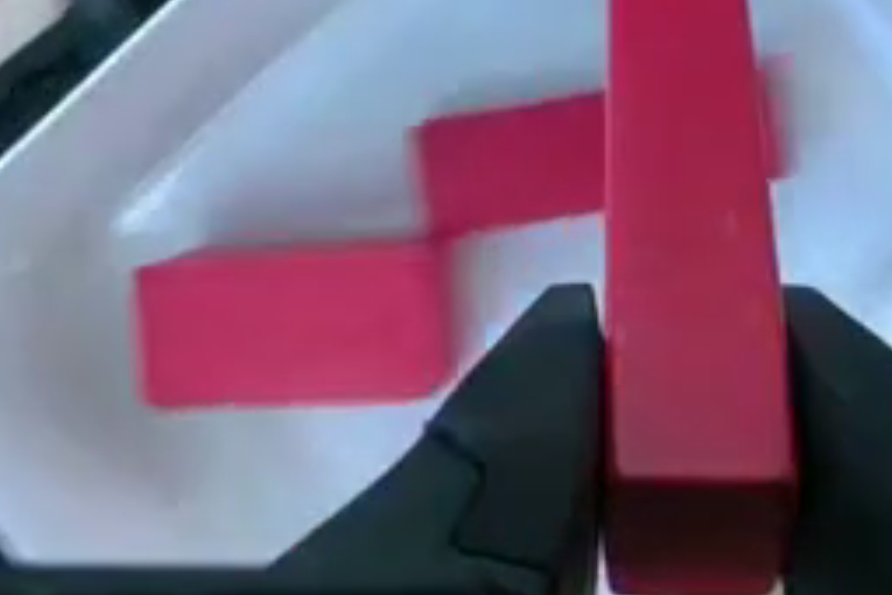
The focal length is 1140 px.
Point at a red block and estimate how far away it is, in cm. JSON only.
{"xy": [697, 495], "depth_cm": 8.3}
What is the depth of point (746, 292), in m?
0.09
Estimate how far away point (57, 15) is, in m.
0.26
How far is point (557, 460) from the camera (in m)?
0.07
